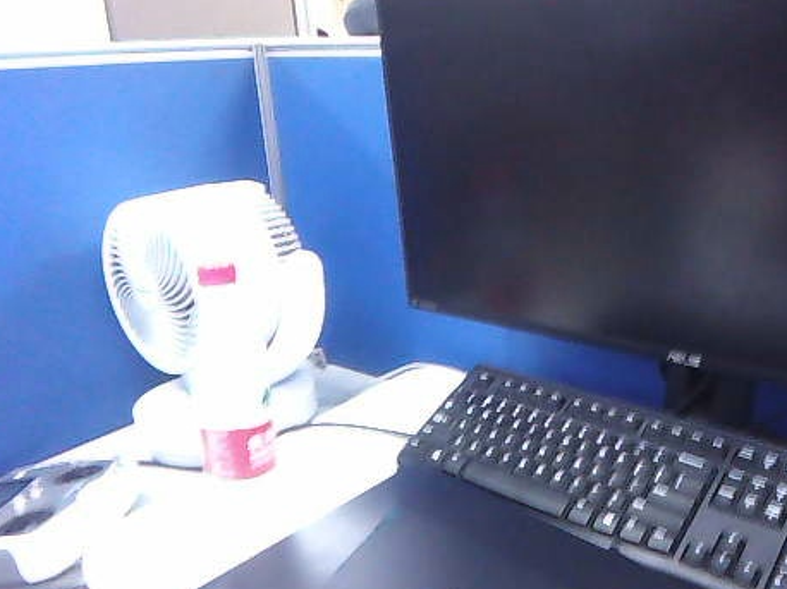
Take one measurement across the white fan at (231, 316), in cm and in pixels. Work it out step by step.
Physical size ~ 21.4 cm
Edge pixels: (129, 338), (323, 298)
Apparent size = sqrt((323 - 129)**2 + (338 - 298)**2) = 198 px
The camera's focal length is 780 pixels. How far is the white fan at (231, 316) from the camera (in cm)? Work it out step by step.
Depth = focal length * physical size / apparent size = 780 * 21.4 / 198 = 84.3 cm
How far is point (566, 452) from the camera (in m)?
0.706
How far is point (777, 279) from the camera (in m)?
0.580
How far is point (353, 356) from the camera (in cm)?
111.9
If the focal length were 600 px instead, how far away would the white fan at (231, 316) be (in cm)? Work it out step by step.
Depth = focal length * physical size / apparent size = 600 * 21.4 / 198 = 64.8 cm
